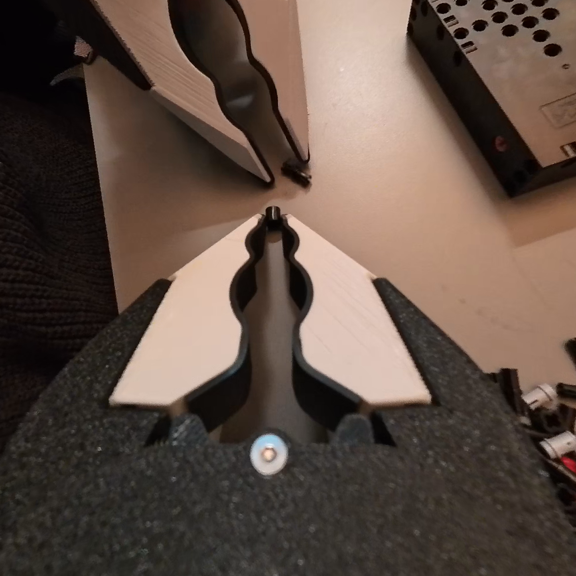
Which is the more faraway one, point (x=84, y=235) or point (x=497, y=442)?
Point (x=84, y=235)
Which is the more faraway one, point (x=253, y=104) or point (x=348, y=461)?
Point (x=253, y=104)
Which is the more faraway one, point (x=568, y=455) or point (x=102, y=410)?
Point (x=568, y=455)
Say the depth of point (x=96, y=291). Roughly is fine.
Around 17 centimetres
What distance separates point (x=96, y=291) from point (x=102, y=410)? Roughly is fine.
Around 12 centimetres
Could you work out the distance between point (x=568, y=455) and point (x=253, y=104)? Roughly is fine.
Around 20 centimetres
